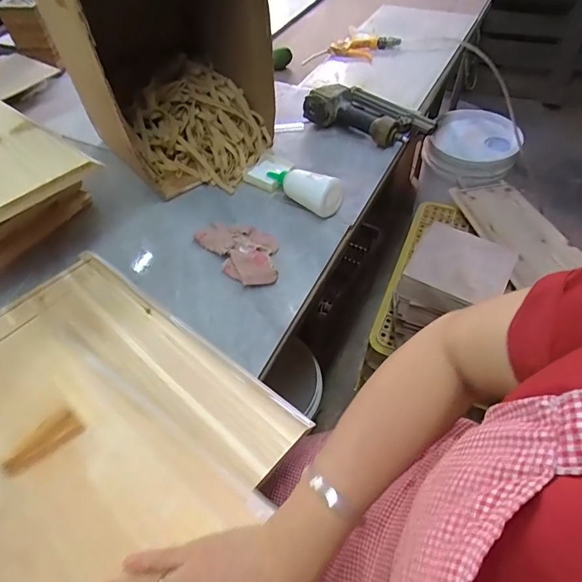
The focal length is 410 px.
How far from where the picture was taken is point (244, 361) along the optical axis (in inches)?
20.85

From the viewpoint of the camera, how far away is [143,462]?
405 mm

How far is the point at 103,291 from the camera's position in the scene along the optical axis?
1.900 ft

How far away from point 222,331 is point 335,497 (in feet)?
0.95

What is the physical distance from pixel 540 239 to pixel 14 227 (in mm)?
1181

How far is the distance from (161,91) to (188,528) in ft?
2.33

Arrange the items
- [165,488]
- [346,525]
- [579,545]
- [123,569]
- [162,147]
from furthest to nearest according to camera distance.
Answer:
[162,147] > [165,488] > [123,569] > [346,525] > [579,545]

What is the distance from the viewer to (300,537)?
1.024 ft

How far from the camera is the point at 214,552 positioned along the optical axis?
32.5 cm

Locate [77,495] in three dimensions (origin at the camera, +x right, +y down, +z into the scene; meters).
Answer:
(-0.207, 0.198, 0.393)

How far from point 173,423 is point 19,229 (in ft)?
1.33

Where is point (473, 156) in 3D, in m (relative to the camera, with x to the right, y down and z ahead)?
(0.622, -0.457, 1.384)

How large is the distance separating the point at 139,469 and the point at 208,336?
19.1 centimetres

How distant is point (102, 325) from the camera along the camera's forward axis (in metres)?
0.54

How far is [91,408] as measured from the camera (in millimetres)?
444

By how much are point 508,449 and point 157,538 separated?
1.024 ft

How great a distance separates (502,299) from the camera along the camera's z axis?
1.012 feet

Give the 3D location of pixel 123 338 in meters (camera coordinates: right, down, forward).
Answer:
(-0.217, 0.062, 0.526)

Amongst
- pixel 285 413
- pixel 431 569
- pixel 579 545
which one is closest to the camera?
pixel 579 545

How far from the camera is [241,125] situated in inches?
29.49

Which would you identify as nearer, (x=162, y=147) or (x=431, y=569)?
(x=431, y=569)

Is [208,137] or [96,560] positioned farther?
[208,137]

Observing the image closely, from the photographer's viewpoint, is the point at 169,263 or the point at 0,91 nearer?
the point at 169,263
